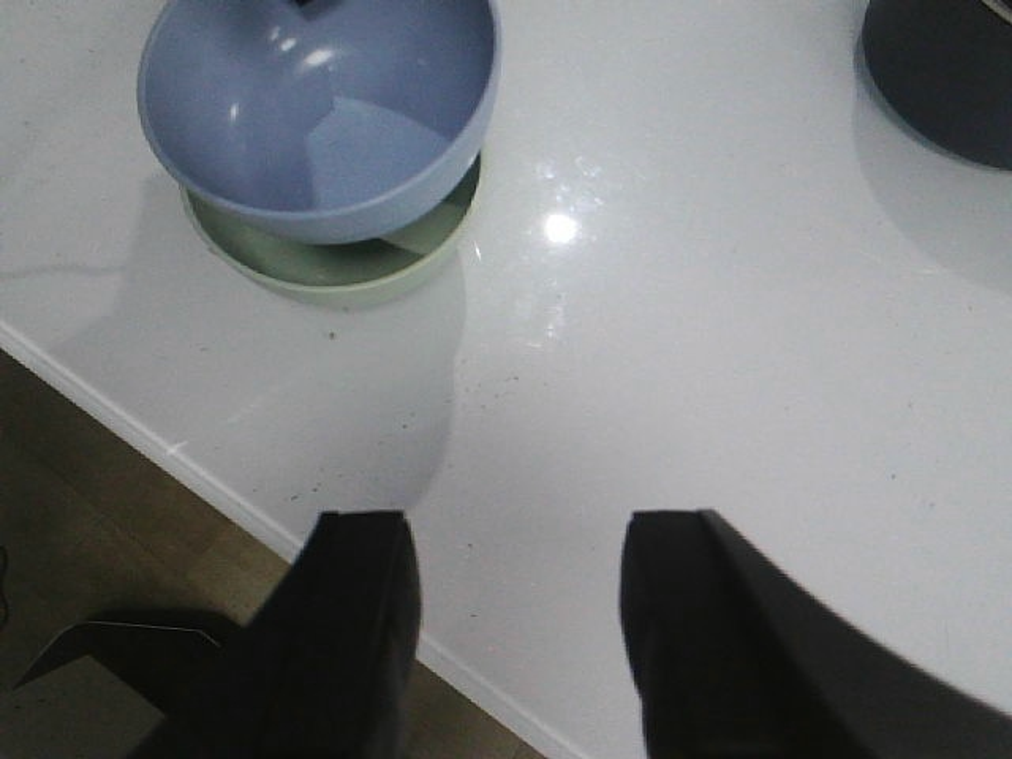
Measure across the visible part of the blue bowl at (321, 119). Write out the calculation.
Real size ≈ 13.3 cm
Opposite edges: (141, 121), (487, 121)
Size in the image = 487 - 141 = 346 px
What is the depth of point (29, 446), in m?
1.042
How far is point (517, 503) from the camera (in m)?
0.351
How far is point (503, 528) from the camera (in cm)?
34.6
